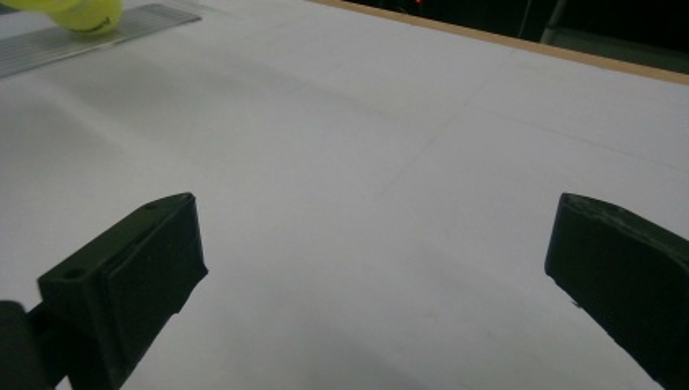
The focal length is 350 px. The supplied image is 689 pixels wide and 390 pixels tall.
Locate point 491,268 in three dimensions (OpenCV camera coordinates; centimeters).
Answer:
(6.6, 3.3, 15.8)

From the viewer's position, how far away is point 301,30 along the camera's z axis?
15.20 inches

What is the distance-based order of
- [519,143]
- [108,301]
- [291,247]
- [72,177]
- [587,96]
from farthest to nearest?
[587,96] → [519,143] → [72,177] → [291,247] → [108,301]

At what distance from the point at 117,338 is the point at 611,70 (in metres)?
0.414

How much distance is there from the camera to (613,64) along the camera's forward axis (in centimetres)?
36.0

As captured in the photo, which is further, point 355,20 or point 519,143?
point 355,20

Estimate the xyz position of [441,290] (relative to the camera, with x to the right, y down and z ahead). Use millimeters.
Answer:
(41, 40, 150)

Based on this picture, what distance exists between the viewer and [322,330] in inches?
5.33

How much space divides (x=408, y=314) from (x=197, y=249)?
9.0 centimetres

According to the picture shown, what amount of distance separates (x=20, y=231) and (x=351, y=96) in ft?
0.705

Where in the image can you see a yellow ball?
[86, 15]

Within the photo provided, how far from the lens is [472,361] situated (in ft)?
0.421

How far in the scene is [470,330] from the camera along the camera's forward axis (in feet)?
0.449

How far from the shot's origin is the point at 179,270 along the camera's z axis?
0.257 ft

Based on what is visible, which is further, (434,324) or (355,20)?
(355,20)

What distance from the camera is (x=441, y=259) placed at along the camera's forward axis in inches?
6.36

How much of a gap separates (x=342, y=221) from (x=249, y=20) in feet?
1.090

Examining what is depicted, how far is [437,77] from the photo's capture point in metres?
0.305
